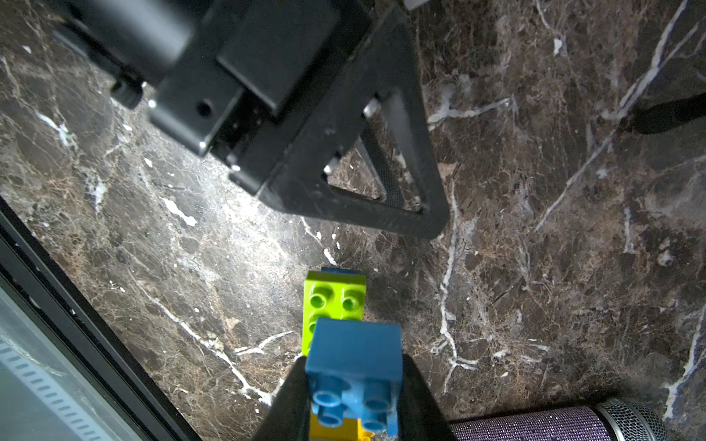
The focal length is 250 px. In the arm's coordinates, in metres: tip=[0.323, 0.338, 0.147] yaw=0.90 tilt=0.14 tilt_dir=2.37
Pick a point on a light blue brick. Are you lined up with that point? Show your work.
Light blue brick: at (354, 362)
Where the gripper would land: (351, 367)
Error right in the image: about 0.001 m
Error up in the image: about 0.013 m
Image right, in the arm's axes = (cos(yaw), sin(yaw)) = (cos(0.90), sin(0.90)) = (0.622, 0.783)
Image up, in the arm's axes = (-sin(yaw), cos(yaw)) = (-0.783, 0.622)
Move = error right * image right + error up * image up = 0.001 * (0.622, 0.783) + 0.013 * (-0.783, 0.622) = (-0.010, 0.009) m
Target = tip + move = (0.323, 0.338) + (-0.010, 0.009) = (0.313, 0.347) m
Length of the move = sqrt((-0.010)^2 + 0.009^2) = 0.013 m
Lined up (within 0.02 m)? 0.013 < 0.02, so yes
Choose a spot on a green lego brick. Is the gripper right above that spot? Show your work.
Green lego brick: at (334, 291)
Where the gripper would land: (351, 367)
Error right in the image: about -0.009 m
Error up in the image: about 0.010 m
Image right, in the arm's axes = (cos(yaw), sin(yaw)) = (cos(0.90), sin(0.90)) = (0.622, 0.783)
Image up, in the arm's axes = (-sin(yaw), cos(yaw)) = (-0.783, 0.622)
Move = error right * image right + error up * image up = -0.009 * (0.622, 0.783) + 0.010 * (-0.783, 0.622) = (-0.013, -0.001) m
Target = tip + move = (0.323, 0.338) + (-0.013, -0.001) = (0.310, 0.337) m
Length of the move = sqrt((-0.013)^2 + (-0.001)^2) = 0.013 m
Lined up (within 0.02 m)? 0.013 < 0.02, so yes
